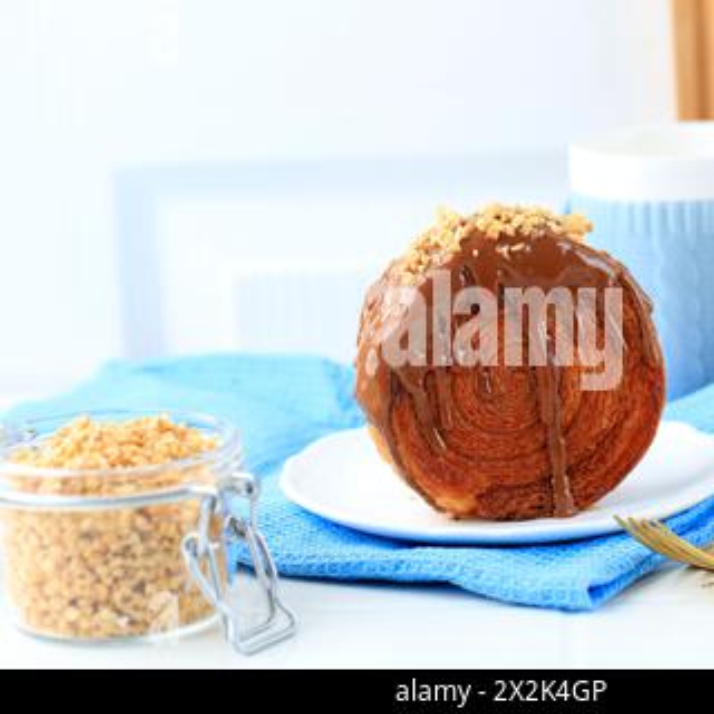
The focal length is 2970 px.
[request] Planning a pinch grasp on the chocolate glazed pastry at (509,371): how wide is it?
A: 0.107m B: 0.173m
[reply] A
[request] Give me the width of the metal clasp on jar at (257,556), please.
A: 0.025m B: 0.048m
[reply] A
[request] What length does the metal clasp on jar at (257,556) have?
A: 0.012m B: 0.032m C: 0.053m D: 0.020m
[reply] C
